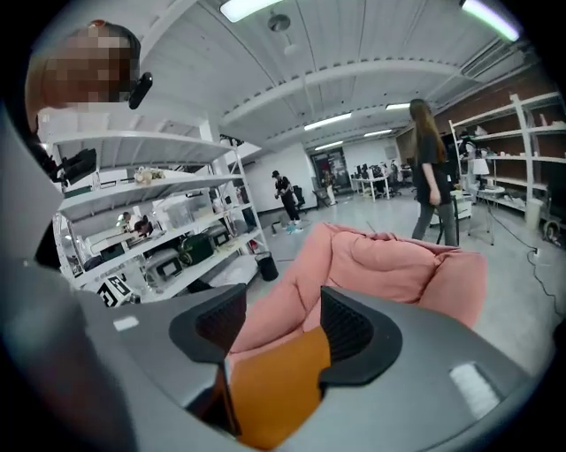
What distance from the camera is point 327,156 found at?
16.203 feet

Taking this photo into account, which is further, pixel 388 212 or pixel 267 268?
pixel 388 212

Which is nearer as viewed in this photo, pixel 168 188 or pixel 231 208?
pixel 168 188

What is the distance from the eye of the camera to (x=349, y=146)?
461.1 centimetres

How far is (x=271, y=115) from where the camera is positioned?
2565 mm

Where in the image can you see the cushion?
(274,388)

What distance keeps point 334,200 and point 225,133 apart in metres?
4.11

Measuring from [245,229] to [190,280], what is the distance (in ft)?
3.60

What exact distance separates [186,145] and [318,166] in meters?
4.89

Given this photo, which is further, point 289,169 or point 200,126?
point 289,169

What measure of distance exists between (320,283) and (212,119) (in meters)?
2.81

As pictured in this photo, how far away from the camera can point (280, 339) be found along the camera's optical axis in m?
0.47

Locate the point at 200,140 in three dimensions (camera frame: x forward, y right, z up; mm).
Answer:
(1177, -894, 860)

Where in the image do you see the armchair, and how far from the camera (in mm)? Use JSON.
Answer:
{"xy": [379, 257], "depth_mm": 327}

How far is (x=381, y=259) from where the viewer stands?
321 millimetres

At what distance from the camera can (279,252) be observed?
7.835 feet

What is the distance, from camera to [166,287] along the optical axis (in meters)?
0.77

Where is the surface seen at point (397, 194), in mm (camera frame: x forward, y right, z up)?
(3550, 3769, 842)

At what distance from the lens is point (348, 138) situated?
14.364 feet
